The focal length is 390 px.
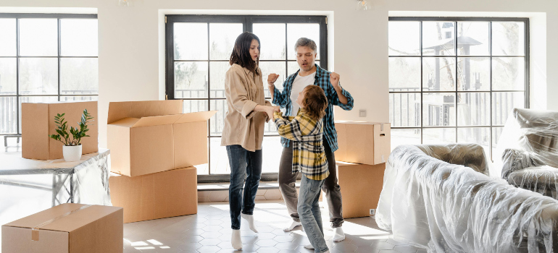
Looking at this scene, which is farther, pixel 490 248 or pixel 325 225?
pixel 325 225

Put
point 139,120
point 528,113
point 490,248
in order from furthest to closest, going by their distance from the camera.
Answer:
1. point 528,113
2. point 139,120
3. point 490,248

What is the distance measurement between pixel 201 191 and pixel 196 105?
2.69 feet

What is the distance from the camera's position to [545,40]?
3.81 meters

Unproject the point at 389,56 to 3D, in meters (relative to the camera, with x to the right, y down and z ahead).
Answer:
(1.09, -0.69, 3.87)

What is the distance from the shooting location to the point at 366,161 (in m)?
2.96

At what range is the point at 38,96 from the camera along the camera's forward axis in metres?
3.59

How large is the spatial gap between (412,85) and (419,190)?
2.03m

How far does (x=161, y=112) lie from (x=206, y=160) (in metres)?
0.55

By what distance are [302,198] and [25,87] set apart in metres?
2.93

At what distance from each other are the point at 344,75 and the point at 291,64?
1.72 ft

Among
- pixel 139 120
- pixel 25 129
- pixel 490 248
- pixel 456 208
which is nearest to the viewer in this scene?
pixel 490 248

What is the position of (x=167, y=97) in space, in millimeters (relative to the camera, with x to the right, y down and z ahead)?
(-1030, -265, 3646)

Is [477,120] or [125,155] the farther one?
[477,120]

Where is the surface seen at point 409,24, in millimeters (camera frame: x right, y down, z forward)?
(1278, -1000, 3869)

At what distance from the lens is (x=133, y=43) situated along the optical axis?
11.2 ft

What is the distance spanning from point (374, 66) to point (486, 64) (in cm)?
128

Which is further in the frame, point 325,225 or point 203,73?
point 203,73

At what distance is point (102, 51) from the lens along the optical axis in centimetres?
338

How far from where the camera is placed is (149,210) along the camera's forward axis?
2998 millimetres

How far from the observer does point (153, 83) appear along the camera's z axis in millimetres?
3443

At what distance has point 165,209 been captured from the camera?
3.05 metres

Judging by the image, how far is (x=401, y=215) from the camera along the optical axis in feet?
7.40
